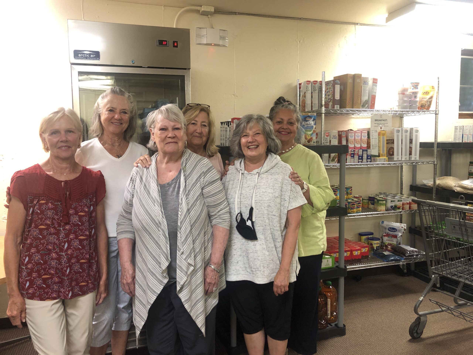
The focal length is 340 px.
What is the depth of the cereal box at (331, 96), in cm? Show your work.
Edge pixels: (333, 79), (333, 108)
True size ≈ 26.9 cm
Apparent size = 108 − 79 = 29 px
Distance = focal length × true size ÷ apparent size = 340 × 26.9 ÷ 29 = 315.4 cm
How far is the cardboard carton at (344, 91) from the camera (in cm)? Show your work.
Edge pixels: (343, 74), (345, 108)
True size ≈ 31.6 cm
Apparent size = √((345 − 343)² + (108 − 74)²) = 34 px
Distance = focal length × true size ÷ apparent size = 340 × 31.6 ÷ 34 = 316.0 cm
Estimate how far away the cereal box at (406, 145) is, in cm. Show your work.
Edge pixels: (405, 127), (405, 159)
True size ≈ 31.8 cm
Apparent size = 159 − 127 = 32 px
Distance = focal length × true size ÷ apparent size = 340 × 31.8 ÷ 32 = 337.9 cm
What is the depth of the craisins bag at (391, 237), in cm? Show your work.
Edge pixels: (386, 221), (386, 250)
True size ≈ 29.9 cm
Apparent size = 250 − 221 = 29 px
Distance = focal length × true size ÷ apparent size = 340 × 29.9 ÷ 29 = 350.6 cm
